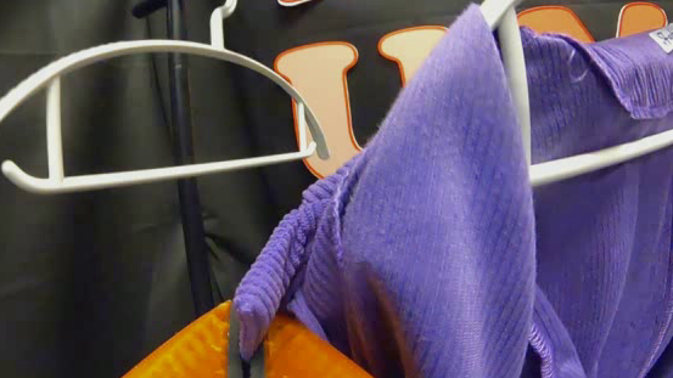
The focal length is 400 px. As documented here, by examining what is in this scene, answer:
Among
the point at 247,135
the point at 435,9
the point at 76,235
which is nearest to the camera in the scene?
the point at 76,235

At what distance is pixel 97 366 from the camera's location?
46.9cm

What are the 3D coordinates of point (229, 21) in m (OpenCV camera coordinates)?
(-0.196, -0.361, 0.654)

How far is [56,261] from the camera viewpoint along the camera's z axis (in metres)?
0.429

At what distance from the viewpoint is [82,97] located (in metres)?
0.494

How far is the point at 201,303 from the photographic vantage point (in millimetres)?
281

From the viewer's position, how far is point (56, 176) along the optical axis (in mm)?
141

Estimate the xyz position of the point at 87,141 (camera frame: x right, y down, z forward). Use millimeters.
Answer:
(-377, -71, 501)

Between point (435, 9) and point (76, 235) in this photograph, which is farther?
point (435, 9)

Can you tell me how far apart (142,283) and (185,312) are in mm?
137

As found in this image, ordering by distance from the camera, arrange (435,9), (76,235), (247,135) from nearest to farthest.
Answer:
(76,235)
(435,9)
(247,135)

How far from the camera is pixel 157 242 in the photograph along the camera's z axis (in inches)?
25.95

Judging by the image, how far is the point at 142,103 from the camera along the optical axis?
0.654 meters

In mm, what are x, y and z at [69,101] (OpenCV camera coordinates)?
(-395, -137, 467)

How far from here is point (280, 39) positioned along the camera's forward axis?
2.101 ft

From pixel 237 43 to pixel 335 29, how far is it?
18.9cm

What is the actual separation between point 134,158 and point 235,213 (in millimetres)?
252

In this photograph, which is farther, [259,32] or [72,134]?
[259,32]

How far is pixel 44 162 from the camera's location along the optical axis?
419 millimetres

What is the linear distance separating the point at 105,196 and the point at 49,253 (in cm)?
15.6

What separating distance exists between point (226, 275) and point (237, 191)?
0.215 m

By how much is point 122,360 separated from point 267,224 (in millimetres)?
426
